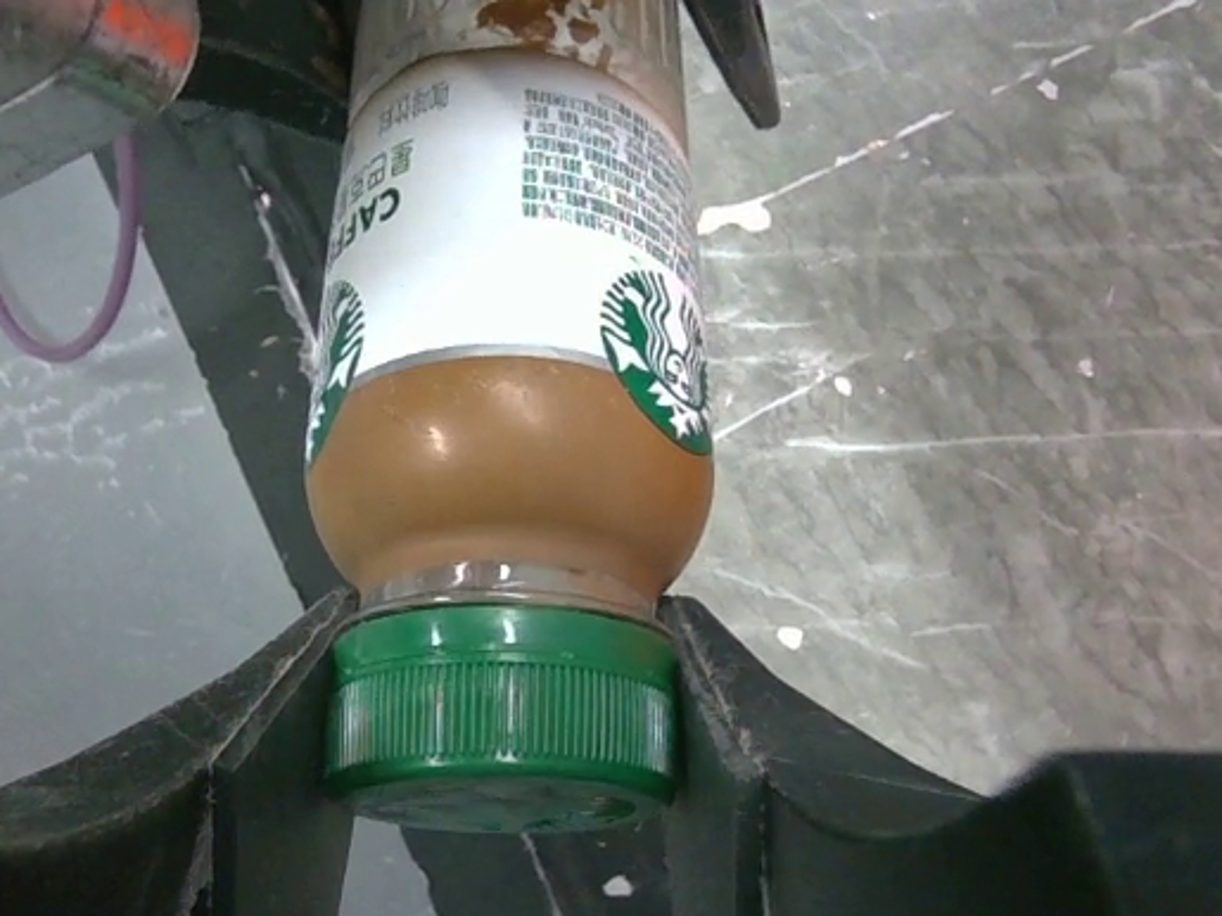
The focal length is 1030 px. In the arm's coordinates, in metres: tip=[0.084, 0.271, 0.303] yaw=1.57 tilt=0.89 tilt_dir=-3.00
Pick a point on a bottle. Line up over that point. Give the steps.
Bottle: pixel (506, 416)
Where the gripper would land: (517, 613)
Offset right in the picture ≈ 0.006 m
Offset up in the picture ≈ 0.026 m
Picture right, in the arm's axes = (cos(yaw), sin(yaw)) = (cos(1.57), sin(1.57)) = (0.001, 1.000)
Picture up, in the arm's axes = (-sin(yaw), cos(yaw)) = (-1.000, 0.001)
Move = offset right × picture right + offset up × picture up = 0.006 × (0.001, 1.000) + 0.026 × (-1.000, 0.001) = (-0.026, 0.006) m
Target = tip + move = (0.084, 0.271) + (-0.026, 0.006) = (0.058, 0.277) m
Distance to move = √((-0.026)² + 0.006²) = 0.027 m
Already lined up (within 0.02 m)? 0.027 ≥ 0.02, so no
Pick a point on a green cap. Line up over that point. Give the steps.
Green cap: pixel (499, 703)
Where the gripper would land: (517, 613)
Offset right in the picture ≈ 0.007 m
Offset up in the picture ≈ -0.005 m
Picture right, in the arm's axes = (cos(yaw), sin(yaw)) = (cos(1.57), sin(1.57)) = (0.001, 1.000)
Picture up, in the arm's axes = (-sin(yaw), cos(yaw)) = (-1.000, 0.001)
Move = offset right × picture right + offset up × picture up = 0.007 × (0.001, 1.000) + (-0.005) × (-1.000, 0.001) = (0.005, 0.007) m
Target = tip + move = (0.084, 0.271) + (0.005, 0.007) = (0.089, 0.278) m
Distance to move = √(0.005² + 0.007²) = 0.009 m
Already lined up (within 0.02 m)? 0.009 < 0.02, so yes
